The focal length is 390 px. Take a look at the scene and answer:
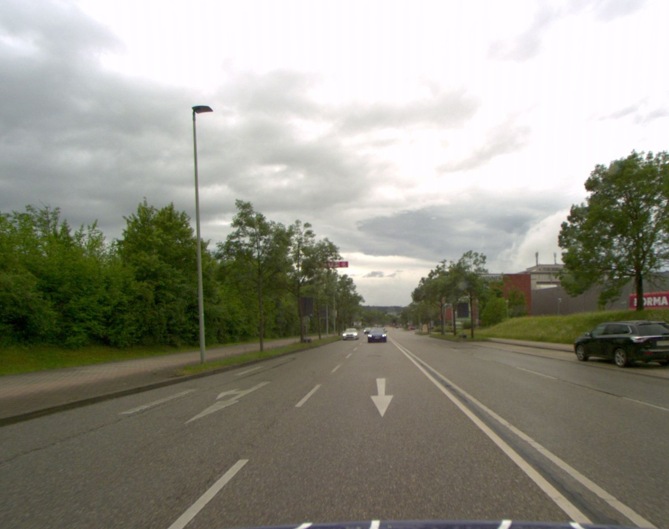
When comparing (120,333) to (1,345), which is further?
(120,333)

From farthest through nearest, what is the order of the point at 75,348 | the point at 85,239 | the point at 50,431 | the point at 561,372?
the point at 85,239 → the point at 75,348 → the point at 561,372 → the point at 50,431

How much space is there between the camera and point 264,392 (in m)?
9.99

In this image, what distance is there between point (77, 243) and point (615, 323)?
33.9 meters

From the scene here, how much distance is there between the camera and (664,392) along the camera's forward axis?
8143mm

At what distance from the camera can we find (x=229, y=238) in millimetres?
20405

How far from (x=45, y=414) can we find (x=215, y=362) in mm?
8770

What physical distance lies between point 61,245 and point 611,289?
32.8 metres

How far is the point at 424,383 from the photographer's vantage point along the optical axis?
10.0 meters

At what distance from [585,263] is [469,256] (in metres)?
13.6

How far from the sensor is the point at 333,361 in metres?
18.3

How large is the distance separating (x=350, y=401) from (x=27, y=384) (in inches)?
385

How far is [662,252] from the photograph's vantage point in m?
23.6

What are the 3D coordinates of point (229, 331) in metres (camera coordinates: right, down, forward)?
(-9.19, 6.19, 35.67)

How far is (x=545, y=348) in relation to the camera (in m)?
22.9

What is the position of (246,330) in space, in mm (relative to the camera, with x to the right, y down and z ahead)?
(-8380, 6606, 38744)

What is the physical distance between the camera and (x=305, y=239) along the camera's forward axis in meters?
30.5

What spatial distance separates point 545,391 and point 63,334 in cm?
2060

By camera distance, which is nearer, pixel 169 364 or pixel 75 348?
pixel 169 364

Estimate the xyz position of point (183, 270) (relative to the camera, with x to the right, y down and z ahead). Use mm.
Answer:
(-9499, 557, 26583)

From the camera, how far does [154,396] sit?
10391mm

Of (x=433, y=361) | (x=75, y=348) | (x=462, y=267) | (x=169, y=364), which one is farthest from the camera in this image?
(x=462, y=267)

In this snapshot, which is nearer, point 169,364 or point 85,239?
point 169,364
